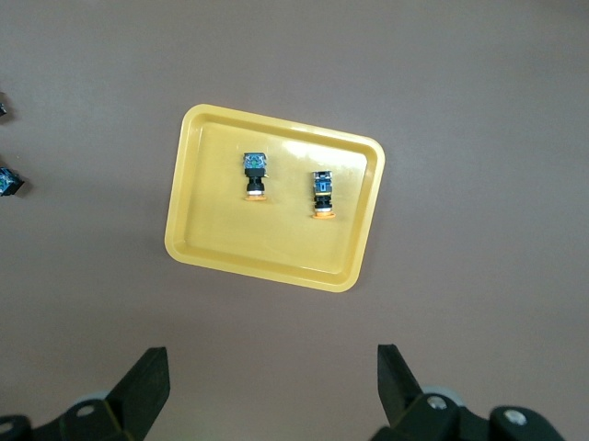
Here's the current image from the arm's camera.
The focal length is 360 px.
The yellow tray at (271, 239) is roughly 33.3 centimeters across.
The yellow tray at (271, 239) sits 62.4 centimeters from the camera.
